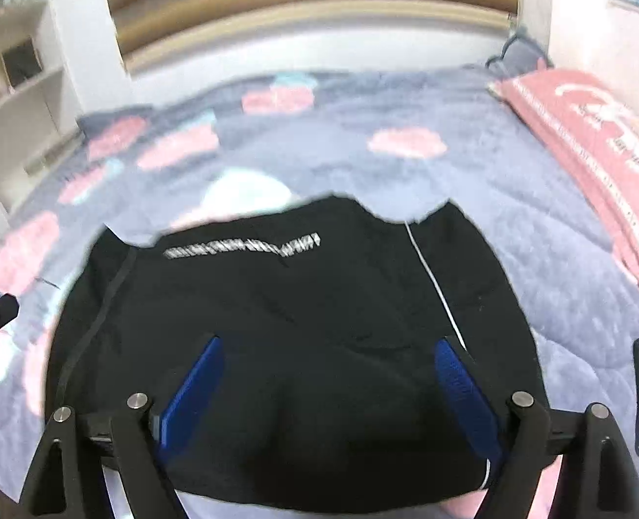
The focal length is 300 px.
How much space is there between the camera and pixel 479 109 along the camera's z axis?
0.637 m

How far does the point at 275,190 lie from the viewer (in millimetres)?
483

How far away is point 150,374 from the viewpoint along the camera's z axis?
210mm

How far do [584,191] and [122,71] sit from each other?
56.61 inches

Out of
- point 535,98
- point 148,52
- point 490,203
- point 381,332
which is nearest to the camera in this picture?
point 381,332

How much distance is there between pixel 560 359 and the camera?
22.5 centimetres

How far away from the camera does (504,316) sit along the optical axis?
202mm

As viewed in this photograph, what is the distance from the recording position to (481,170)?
460 mm

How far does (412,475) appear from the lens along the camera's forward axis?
0.486 ft

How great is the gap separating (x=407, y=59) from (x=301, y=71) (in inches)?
14.39

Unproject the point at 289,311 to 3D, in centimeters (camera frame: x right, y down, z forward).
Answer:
(-2.4, 4.2, 24.1)

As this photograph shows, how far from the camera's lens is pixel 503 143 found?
1.716 ft

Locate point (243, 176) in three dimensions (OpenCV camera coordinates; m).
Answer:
(-0.142, -0.152, 0.527)

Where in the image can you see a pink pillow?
[616, 185]

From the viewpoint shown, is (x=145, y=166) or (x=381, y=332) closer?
(x=381, y=332)

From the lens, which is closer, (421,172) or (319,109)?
(421,172)

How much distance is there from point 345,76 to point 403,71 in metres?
0.213

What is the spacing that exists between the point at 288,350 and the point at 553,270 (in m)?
0.336
